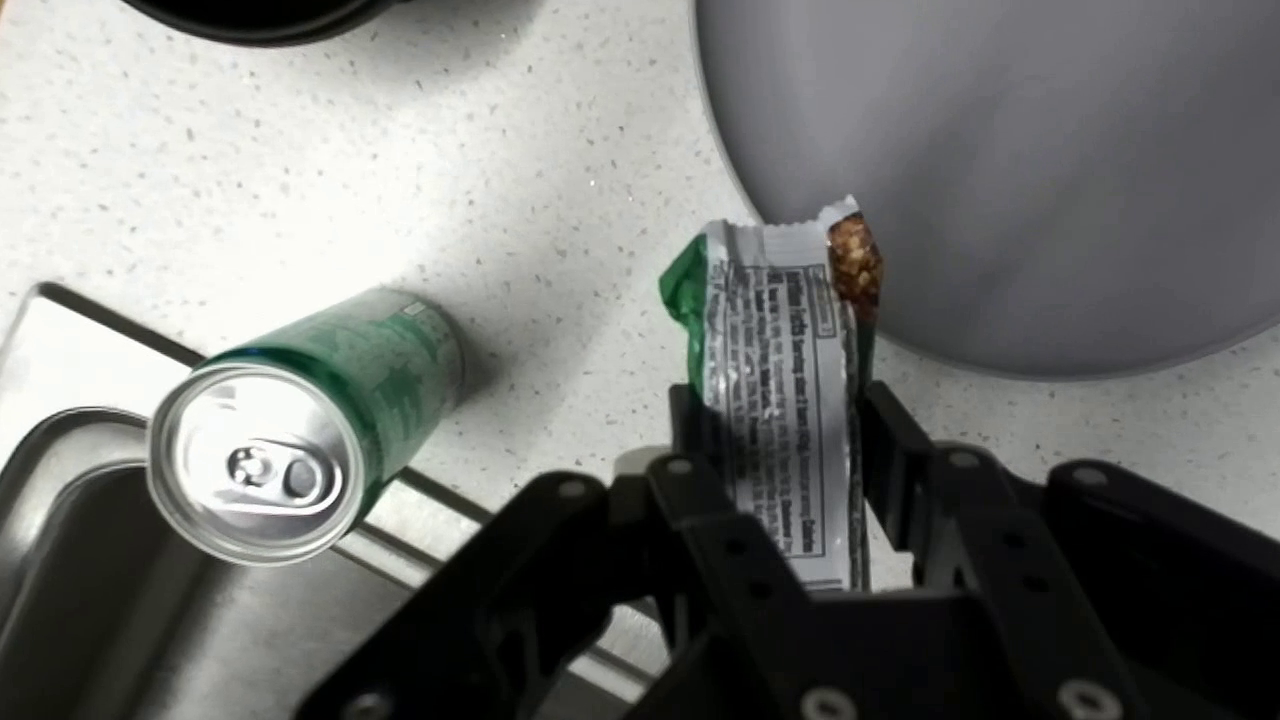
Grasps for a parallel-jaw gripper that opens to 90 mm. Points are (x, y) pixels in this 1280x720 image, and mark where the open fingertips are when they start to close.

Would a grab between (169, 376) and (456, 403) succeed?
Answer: Yes

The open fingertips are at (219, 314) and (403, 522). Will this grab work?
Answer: Yes

